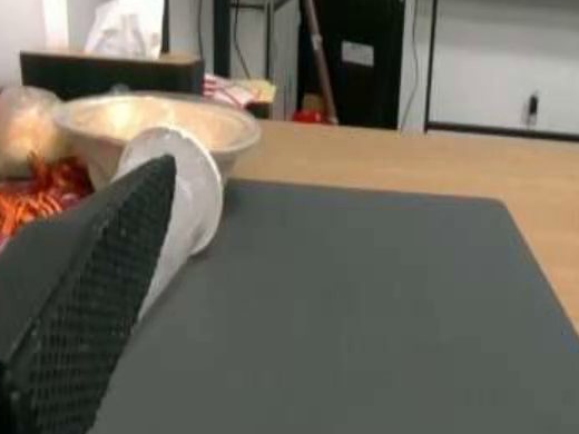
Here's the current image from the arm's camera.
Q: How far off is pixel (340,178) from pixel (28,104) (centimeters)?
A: The estimated distance from pixel (340,178) to pixel (28,104) is 35.5 centimeters.
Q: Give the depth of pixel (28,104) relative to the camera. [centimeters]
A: The range from the camera to pixel (28,104) is 59.6 centimeters.
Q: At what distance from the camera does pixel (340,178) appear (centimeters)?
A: In this image, the depth of pixel (340,178) is roughly 68.9 centimeters.
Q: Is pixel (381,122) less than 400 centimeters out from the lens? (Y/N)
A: Y
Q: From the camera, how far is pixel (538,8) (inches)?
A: From the lens, pixel (538,8) is about 107.4 inches away.
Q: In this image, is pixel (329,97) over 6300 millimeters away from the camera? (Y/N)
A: N
